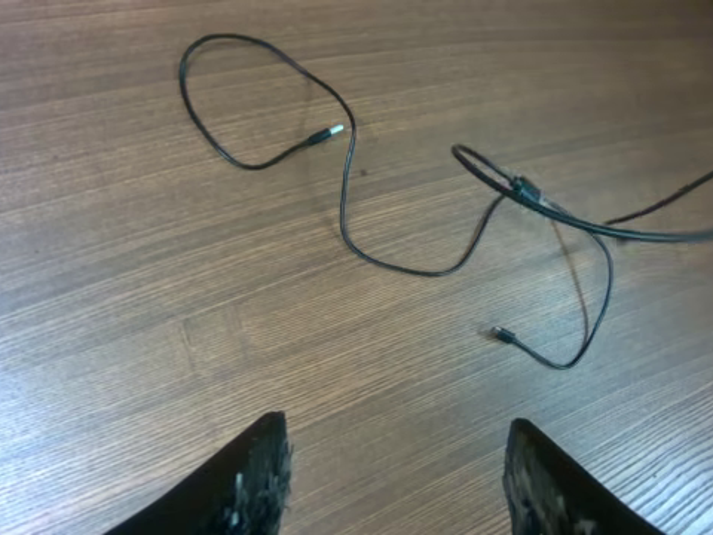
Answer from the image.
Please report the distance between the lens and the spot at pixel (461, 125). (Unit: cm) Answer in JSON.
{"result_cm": 44.8}
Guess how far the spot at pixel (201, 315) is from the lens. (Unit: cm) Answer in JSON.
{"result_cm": 36.0}
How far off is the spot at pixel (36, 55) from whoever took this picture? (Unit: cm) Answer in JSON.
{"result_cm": 37.5}
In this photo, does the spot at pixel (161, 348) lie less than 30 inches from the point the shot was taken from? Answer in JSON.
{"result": true}
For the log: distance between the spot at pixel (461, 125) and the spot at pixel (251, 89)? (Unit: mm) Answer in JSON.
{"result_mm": 190}
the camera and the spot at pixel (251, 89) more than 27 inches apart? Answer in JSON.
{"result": false}
